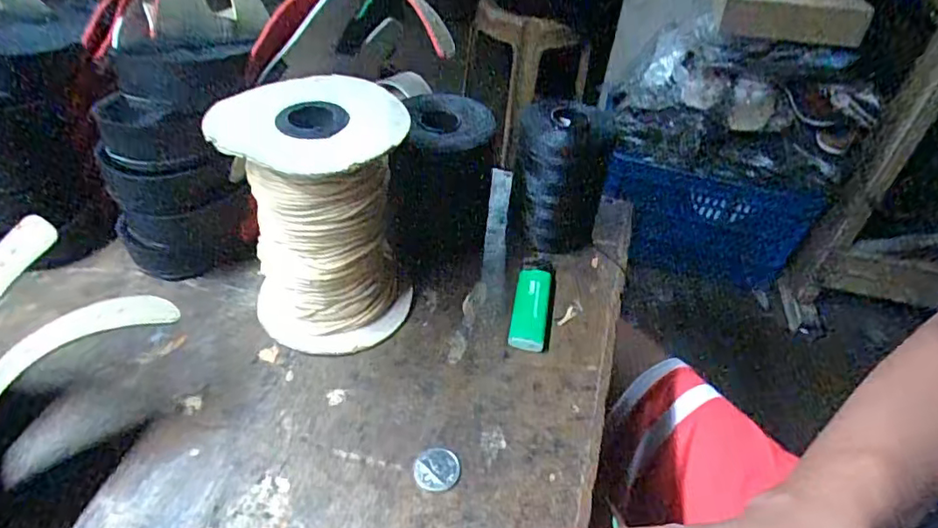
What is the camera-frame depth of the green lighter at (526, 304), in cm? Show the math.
Opposite edges: (536, 268), (525, 350)
True span across the view: about 5.9 cm
Span in pixels = sqrt((536 - 525)^2 + (350 - 268)^2) = 83 px
Focal length: about 570 px
Distance from the camera = focal length * true span / span in pixels = 570 * 5.9 / 83 = 40.5 cm
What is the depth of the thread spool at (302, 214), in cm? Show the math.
Opposite edges: (316, 75), (316, 355)
True span across the view: about 17.1 cm
Span in pixels = 355 - 75 = 280 px
Distance from the camera = focal length * true span / span in pixels = 570 * 17.1 / 280 = 34.8 cm
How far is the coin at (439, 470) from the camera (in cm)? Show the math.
Opposite edges: (412, 470), (461, 470)
True span across the view: about 2.7 cm
Span in pixels = 461 - 412 = 49 px
Distance from the camera = focal length * true span / span in pixels = 570 * 2.7 / 49 = 31.4 cm
